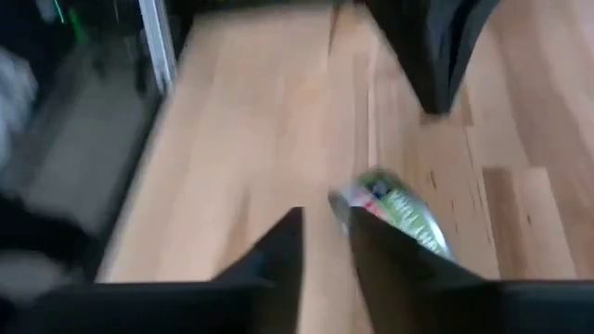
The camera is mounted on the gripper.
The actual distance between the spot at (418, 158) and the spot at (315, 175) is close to 0.089 m.
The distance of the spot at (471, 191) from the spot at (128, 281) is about 0.297 m.
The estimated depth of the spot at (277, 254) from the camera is 0.070 m.
